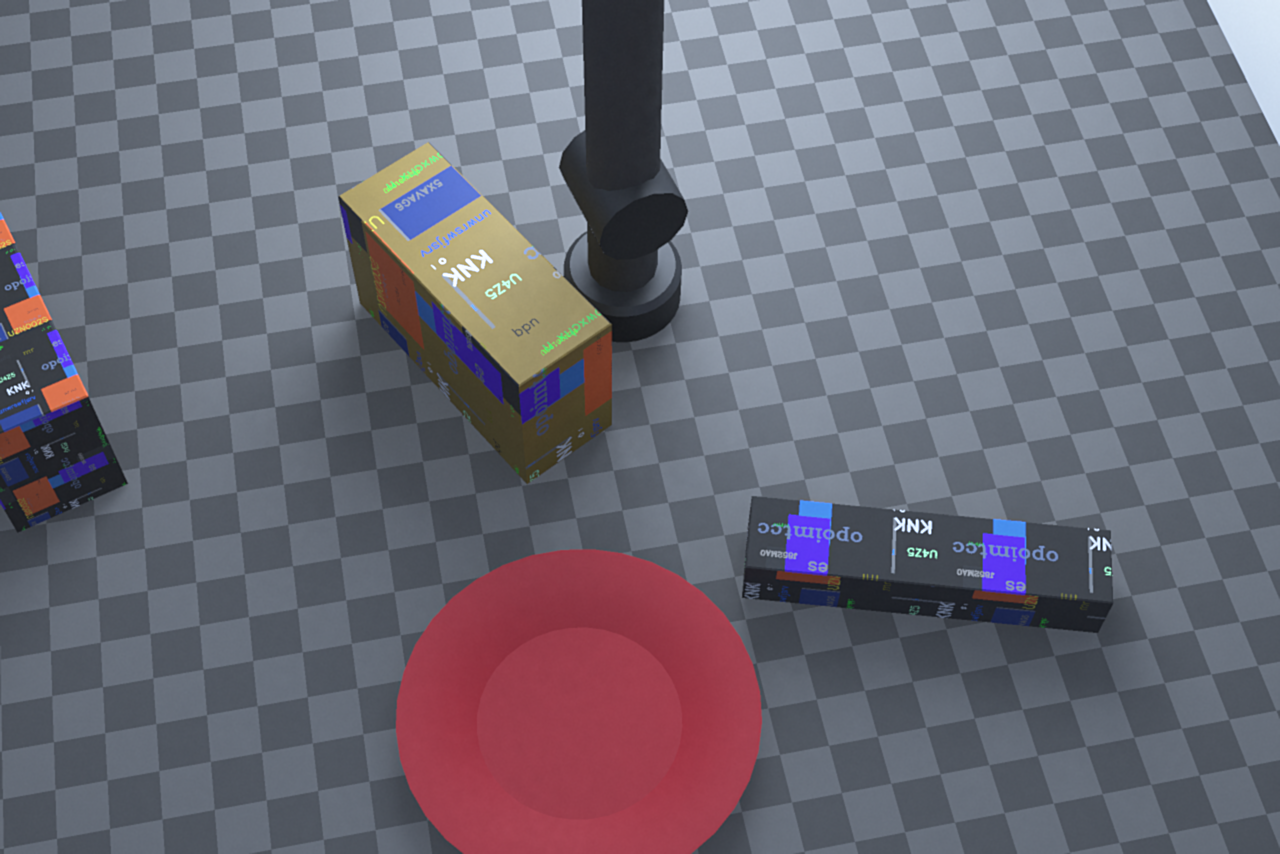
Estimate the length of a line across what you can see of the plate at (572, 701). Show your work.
True size ≈ 19.1 cm
Endpoints: (397, 701), (760, 701)
Apparent size = 760 − 397 = 363 px
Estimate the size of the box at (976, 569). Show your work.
True size ≈ 19.6 cm
Endpoints: (746, 547), (1112, 582)
Apparent size = √((1112 − 746)² + (582 − 547)²) = 368 px
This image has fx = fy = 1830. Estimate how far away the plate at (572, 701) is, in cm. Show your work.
Depth = focal length × true size / apparent size = 1830 × 19.1 / 363 = 96.3 cm
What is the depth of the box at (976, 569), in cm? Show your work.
Depth = focal length × true size / apparent size = 1830 × 19.6 / 368 = 97.5 cm
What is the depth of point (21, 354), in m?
0.98
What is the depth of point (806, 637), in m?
1.00
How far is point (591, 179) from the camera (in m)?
1.01
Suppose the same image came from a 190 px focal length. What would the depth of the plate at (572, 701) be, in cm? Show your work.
Depth = focal length × true size / apparent size = 190 × 19.1 / 363 = 10.0 cm
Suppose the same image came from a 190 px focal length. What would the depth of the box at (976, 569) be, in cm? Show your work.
Depth = focal length × true size / apparent size = 190 × 19.6 / 368 = 10.1 cm
